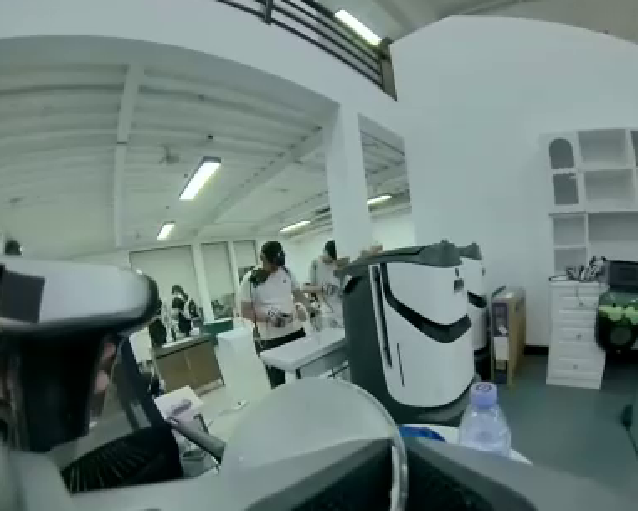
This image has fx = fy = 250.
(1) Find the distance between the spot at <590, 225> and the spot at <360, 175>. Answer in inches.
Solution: approximately 71.9 in
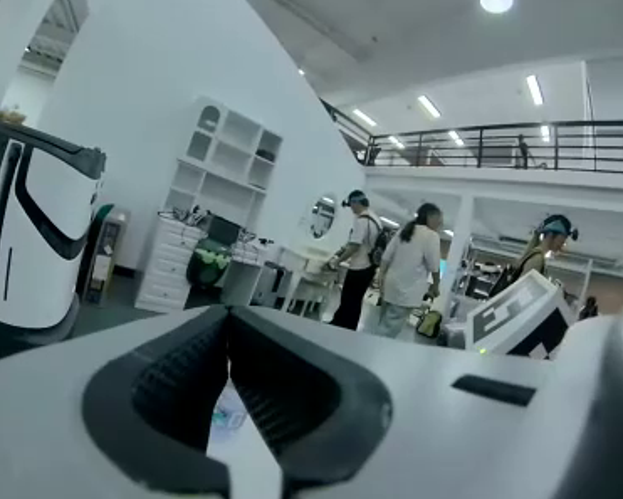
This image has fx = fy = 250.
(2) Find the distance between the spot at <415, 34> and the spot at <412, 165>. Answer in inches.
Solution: approximately 124.0 in
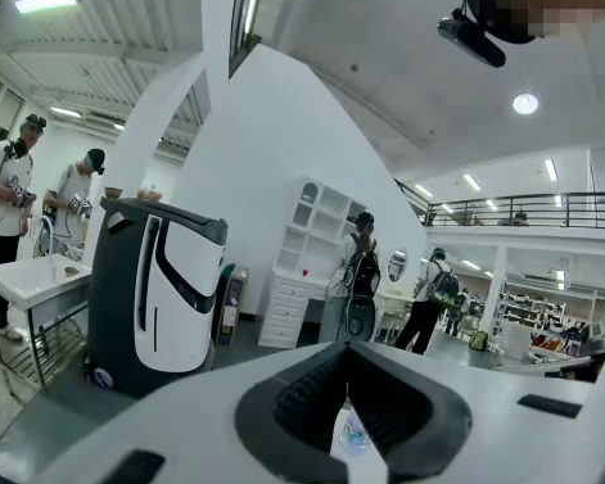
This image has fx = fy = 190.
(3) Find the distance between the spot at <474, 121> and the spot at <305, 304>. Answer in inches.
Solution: approximately 261.4 in
